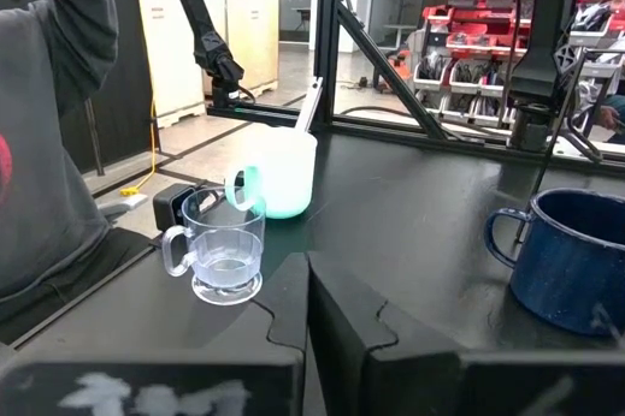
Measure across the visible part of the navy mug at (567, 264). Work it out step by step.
Actual span ≈ 12.4 cm
Opposite edges: (567, 189), (567, 328)
Span in pixels = 328 - 189 = 139 px
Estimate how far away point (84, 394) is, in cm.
3.5
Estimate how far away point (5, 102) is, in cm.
63.0
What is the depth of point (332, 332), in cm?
7.6
